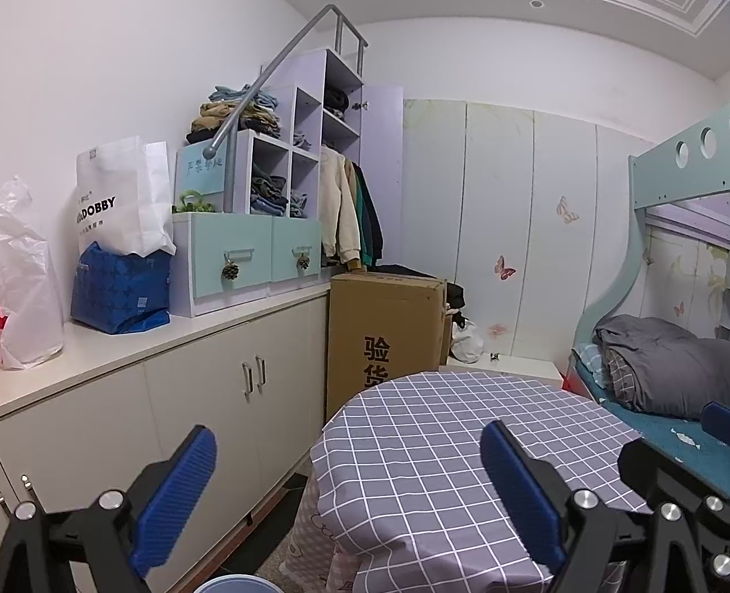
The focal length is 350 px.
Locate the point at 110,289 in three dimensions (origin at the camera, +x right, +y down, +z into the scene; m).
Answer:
(-0.620, -0.034, 0.681)

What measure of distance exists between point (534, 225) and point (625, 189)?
665 millimetres

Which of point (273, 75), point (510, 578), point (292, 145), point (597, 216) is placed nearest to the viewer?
point (510, 578)

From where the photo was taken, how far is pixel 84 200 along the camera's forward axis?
25.88 inches

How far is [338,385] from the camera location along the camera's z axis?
4.811 ft

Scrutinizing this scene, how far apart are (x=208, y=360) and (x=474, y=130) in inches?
71.66

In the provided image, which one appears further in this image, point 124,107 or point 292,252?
point 292,252

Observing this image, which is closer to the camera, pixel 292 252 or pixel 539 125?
pixel 292 252

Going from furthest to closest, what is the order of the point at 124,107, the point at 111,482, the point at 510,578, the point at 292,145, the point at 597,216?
the point at 597,216
the point at 292,145
the point at 124,107
the point at 111,482
the point at 510,578

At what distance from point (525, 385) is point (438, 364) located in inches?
33.96

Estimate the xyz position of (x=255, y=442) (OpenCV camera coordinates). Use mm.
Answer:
(-360, 479, 1029)

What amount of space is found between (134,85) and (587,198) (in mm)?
2210

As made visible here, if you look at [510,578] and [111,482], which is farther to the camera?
[111,482]

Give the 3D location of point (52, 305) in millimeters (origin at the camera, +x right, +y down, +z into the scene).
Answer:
(-648, -3, 499)

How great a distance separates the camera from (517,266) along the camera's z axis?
181.7 centimetres

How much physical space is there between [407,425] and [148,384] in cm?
54.7

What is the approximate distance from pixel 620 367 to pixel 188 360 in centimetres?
161.7

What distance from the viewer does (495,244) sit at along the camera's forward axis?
72.57 inches

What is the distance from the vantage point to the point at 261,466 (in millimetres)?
1064

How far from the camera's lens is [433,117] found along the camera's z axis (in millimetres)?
1839

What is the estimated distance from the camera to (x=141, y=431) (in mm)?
593

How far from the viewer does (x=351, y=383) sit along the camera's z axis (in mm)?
1444

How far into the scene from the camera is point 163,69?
36.97 inches
